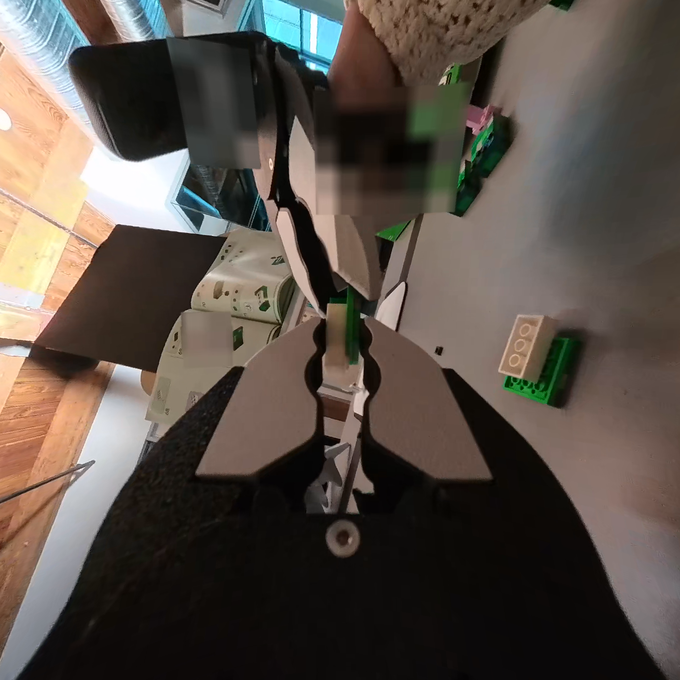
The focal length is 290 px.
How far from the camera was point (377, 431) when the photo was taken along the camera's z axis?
7.3 centimetres

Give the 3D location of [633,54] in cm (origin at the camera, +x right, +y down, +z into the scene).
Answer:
(15.4, -15.0, 15.0)

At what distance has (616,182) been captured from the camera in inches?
5.42

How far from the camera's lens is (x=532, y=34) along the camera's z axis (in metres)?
0.275

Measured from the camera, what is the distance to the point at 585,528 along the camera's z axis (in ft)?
0.180

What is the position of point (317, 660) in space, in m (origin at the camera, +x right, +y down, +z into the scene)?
(-0.003, 0.042, 0.038)

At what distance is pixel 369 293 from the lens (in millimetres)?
129

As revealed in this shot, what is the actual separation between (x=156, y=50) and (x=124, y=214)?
381.5 centimetres

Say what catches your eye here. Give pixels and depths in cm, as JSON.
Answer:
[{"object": "instruction booklet", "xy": [235, 290], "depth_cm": 45.9}]

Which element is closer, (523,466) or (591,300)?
(523,466)

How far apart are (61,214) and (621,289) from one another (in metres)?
3.628

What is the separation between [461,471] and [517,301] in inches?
6.15

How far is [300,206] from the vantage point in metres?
0.173

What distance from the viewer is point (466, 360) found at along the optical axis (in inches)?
8.76

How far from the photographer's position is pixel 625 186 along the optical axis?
0.433 feet

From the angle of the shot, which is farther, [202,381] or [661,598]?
[202,381]

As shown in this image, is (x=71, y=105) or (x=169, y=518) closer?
(x=169, y=518)

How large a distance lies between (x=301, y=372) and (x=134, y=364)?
1.646 feet
